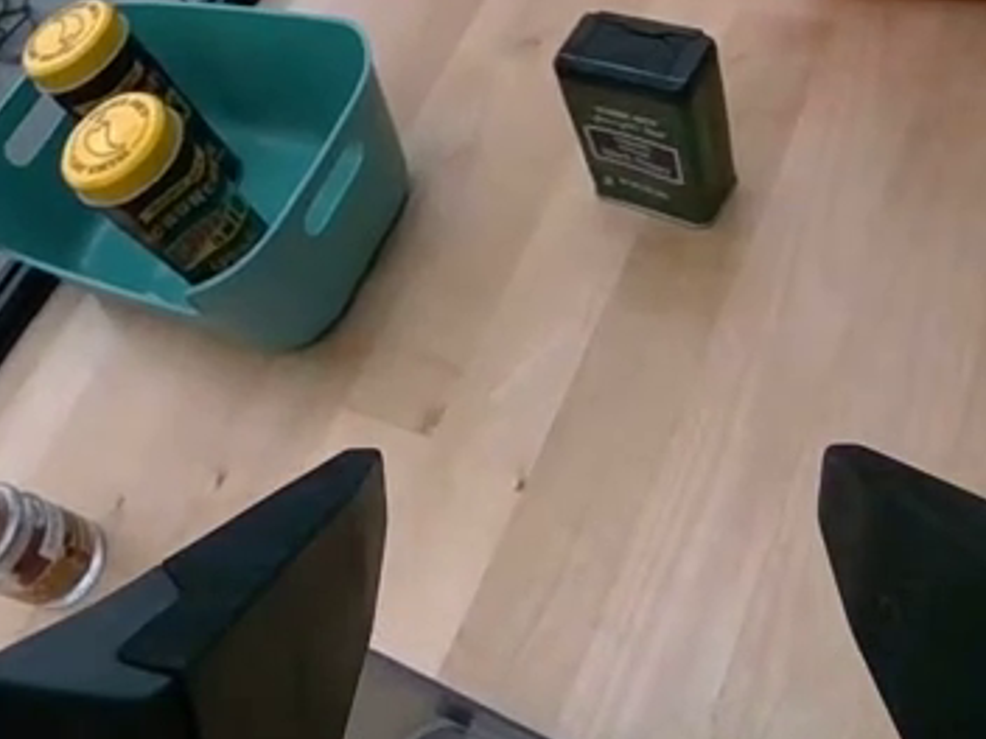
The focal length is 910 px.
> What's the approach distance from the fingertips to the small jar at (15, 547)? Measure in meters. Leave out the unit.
0.210
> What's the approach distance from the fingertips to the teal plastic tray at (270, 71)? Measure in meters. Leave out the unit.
0.370
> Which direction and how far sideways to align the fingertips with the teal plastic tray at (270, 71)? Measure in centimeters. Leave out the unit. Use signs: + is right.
-12.8
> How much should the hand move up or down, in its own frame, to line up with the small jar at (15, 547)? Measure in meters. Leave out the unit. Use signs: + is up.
-0.146
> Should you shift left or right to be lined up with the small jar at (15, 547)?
left
